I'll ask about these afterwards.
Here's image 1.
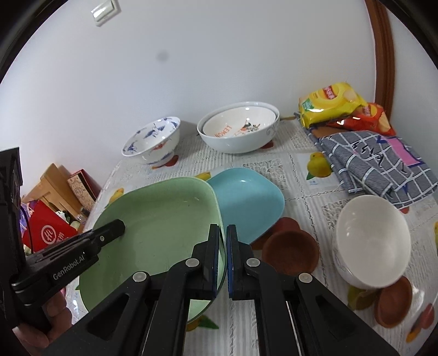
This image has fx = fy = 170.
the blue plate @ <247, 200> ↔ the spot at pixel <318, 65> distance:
44.2 centimetres
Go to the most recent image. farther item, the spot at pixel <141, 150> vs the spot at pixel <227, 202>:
the spot at pixel <141, 150>
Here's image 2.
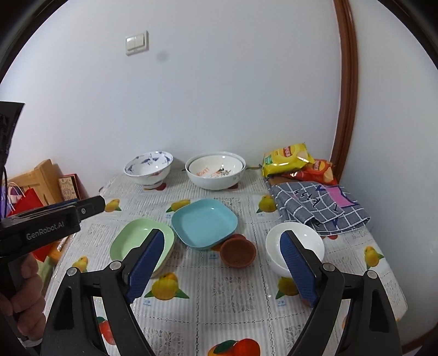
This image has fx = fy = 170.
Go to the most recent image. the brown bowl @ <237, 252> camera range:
32.8 centimetres
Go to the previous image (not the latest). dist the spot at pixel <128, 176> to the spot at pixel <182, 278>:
46.9 centimetres
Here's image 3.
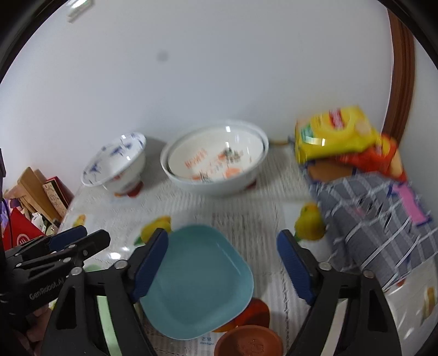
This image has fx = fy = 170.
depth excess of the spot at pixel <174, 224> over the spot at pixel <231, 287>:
8.4 centimetres
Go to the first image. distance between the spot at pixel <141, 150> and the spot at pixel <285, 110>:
45.2 centimetres
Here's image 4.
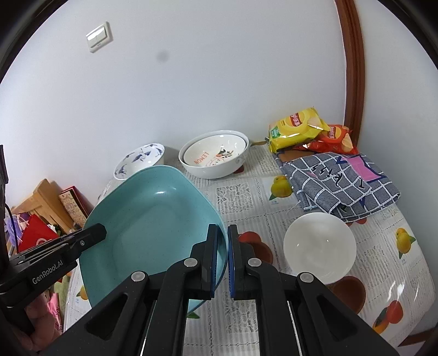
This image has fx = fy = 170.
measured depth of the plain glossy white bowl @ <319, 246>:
25.2 centimetres
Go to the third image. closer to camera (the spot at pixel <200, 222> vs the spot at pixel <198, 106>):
the spot at pixel <200, 222>
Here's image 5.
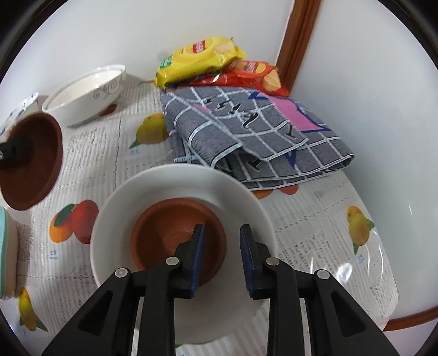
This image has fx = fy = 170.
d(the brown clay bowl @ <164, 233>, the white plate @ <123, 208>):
3.8 centimetres
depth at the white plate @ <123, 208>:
10.6 centimetres
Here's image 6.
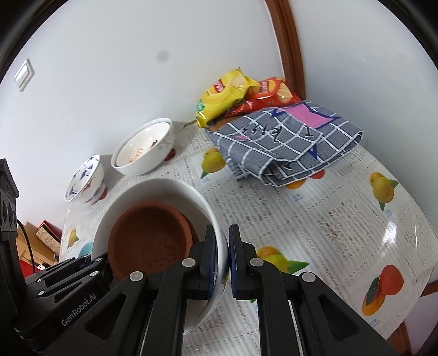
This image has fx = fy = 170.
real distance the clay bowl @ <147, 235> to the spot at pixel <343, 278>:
23.5 centimetres
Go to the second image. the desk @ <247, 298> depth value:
25.6 centimetres
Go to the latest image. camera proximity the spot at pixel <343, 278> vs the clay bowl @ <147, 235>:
the clay bowl @ <147, 235>
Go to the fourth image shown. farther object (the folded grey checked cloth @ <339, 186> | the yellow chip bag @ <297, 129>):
the yellow chip bag
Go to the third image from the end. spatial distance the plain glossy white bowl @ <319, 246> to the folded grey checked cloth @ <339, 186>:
15.4 centimetres
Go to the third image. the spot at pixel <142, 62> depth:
26.1 centimetres
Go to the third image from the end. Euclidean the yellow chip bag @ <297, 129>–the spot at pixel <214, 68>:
29.4 centimetres
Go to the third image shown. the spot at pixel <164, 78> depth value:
29.5 centimetres
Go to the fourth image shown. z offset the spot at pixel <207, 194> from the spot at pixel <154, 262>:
28.1 centimetres
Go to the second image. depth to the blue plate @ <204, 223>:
41.0 centimetres
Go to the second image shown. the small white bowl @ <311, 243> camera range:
30.3 centimetres
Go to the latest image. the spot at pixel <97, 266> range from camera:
9.2 centimetres
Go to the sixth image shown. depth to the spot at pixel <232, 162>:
29.7 centimetres
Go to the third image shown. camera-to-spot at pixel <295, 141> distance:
32.3 centimetres
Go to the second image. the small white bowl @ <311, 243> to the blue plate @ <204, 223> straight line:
25.4 centimetres
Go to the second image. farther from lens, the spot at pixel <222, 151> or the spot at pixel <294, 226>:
the spot at pixel <222, 151>
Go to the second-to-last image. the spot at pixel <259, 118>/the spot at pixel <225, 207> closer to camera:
the spot at pixel <225, 207>
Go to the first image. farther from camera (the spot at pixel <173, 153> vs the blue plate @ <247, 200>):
the spot at pixel <173, 153>
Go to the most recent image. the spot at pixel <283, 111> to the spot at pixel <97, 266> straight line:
38.9 centimetres
